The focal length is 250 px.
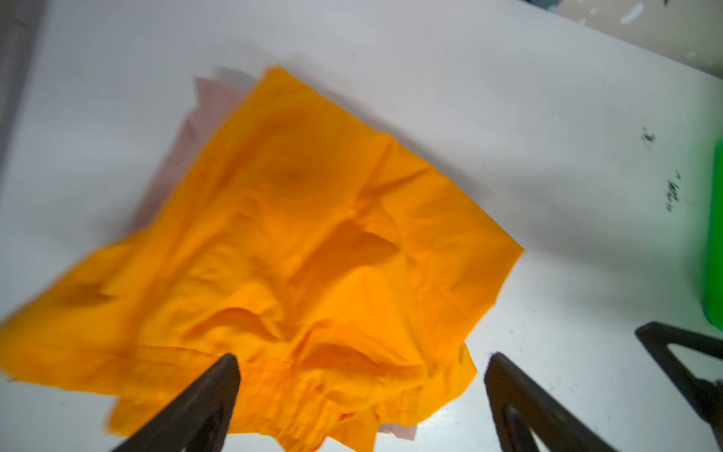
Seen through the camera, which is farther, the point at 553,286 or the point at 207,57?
the point at 553,286

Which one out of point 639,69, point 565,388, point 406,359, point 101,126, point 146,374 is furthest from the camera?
point 639,69

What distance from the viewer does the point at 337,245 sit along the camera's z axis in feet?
0.628

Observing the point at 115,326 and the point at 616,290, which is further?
the point at 616,290

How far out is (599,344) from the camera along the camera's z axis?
350 mm

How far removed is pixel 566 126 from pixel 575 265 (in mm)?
185

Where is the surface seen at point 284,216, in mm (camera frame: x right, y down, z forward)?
(-55, -2, 185)

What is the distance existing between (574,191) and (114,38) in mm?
573

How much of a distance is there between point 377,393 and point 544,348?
277 mm

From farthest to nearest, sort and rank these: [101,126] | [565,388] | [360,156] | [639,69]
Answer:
[639,69] > [565,388] > [101,126] > [360,156]

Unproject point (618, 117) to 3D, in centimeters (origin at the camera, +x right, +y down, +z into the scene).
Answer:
(39.6, -14.7, 38.9)

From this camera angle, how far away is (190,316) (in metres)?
0.150

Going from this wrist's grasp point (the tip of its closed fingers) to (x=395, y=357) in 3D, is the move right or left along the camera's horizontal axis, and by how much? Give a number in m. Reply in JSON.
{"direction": "right", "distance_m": 0.028}

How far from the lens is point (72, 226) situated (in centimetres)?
23.3

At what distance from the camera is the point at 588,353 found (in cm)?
34.5

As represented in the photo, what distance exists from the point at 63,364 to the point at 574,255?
51.6 cm

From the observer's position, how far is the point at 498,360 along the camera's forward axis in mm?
87

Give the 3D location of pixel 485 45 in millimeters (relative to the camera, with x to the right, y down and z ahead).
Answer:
(171, -222, 346)

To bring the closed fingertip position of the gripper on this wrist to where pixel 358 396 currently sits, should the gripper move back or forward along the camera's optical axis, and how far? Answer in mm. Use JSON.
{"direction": "forward", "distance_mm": 85}

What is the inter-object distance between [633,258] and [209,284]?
543 mm

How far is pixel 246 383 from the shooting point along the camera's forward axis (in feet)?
0.570

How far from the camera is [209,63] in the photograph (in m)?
0.269

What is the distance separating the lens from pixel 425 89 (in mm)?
322

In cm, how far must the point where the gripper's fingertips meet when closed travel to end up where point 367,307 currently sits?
8.5

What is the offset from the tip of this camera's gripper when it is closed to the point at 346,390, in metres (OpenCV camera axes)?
(-0.009, 0.060, 0.084)

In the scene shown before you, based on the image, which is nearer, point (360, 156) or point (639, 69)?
point (360, 156)

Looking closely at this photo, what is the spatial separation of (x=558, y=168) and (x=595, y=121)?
0.341 ft
